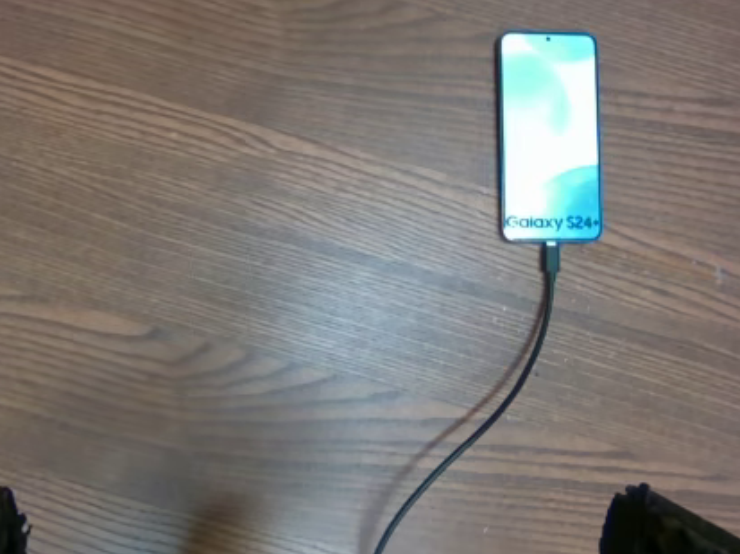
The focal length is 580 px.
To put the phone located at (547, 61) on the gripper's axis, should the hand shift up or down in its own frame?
up
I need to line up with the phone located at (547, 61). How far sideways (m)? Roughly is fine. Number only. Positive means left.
-0.18
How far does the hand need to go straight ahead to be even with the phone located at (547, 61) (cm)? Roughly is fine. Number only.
40
